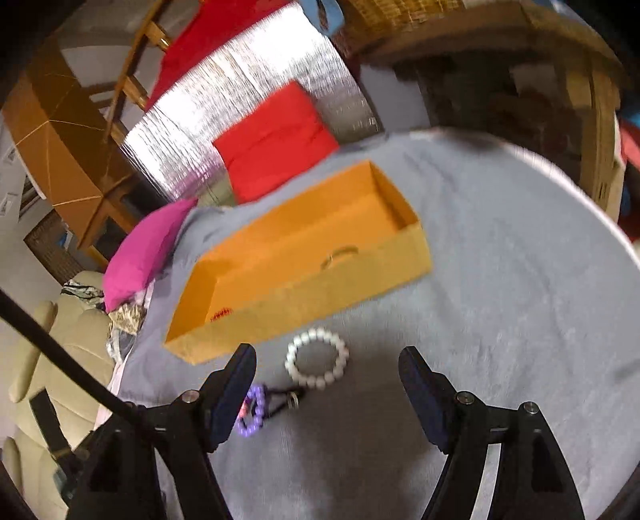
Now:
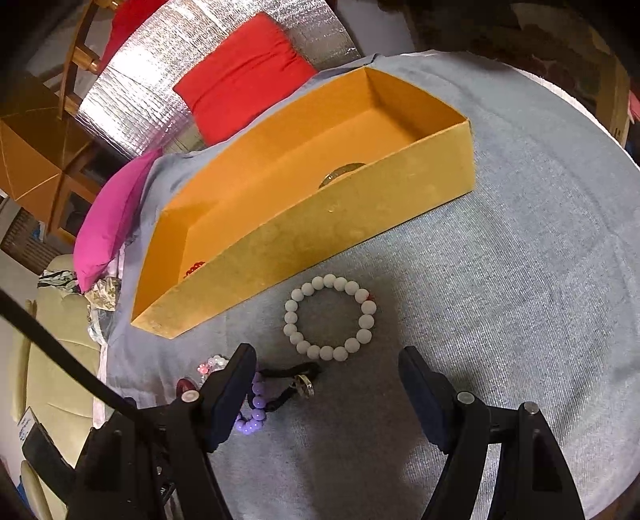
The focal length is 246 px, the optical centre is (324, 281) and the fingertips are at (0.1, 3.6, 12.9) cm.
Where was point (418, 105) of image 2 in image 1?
[399, 203]
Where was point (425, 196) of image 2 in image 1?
[392, 276]
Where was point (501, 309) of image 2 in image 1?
[437, 360]
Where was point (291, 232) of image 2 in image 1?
[297, 298]
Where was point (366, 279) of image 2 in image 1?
[345, 334]
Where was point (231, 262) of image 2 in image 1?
[253, 314]
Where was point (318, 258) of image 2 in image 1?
[314, 316]
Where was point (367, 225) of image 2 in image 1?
[352, 295]
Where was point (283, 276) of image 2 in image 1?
[288, 327]
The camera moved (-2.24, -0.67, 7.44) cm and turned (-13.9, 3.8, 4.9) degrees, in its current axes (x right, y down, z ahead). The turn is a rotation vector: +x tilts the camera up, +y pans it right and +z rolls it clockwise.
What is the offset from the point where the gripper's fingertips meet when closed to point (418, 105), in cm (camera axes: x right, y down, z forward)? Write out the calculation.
In image 1: (399, 203)
Lens distortion: too large to triangulate
Depth ≈ 15.7 cm
Right of the camera ≈ 7.9 cm
Down from the camera ≈ -14.8 cm
Offset = (right, down, depth) - fingertips = (7.9, -14.8, 15.7) - (0.1, 3.6, 12.9) = (7.8, -18.4, 2.8) cm
Would closing now pinch that exact spot? no
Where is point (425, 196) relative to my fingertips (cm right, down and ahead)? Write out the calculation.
In image 1: (392, 276)
Lens distortion: too large to triangulate
Depth ≈ 14.9 cm
Right of the camera ≈ 6.8 cm
Down from the camera ≈ -5.8 cm
Offset = (right, down, depth) - fingertips = (6.8, -5.8, 14.9) - (0.1, 3.6, 12.9) = (6.7, -9.4, 2.0) cm
Would closing now pinch that exact spot? no
